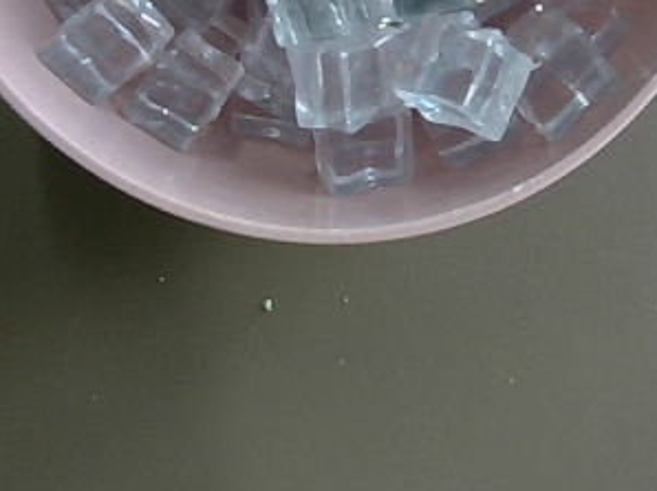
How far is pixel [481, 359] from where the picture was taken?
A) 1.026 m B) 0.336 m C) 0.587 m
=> B
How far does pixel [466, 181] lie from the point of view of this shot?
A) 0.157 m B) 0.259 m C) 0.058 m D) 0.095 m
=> B
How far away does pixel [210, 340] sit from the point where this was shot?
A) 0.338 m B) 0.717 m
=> A
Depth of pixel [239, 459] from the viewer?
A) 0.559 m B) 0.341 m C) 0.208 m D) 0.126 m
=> B
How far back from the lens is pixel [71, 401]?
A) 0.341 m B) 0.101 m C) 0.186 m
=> A
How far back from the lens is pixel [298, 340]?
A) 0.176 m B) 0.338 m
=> B
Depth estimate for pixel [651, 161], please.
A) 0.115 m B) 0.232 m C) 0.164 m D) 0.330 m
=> D
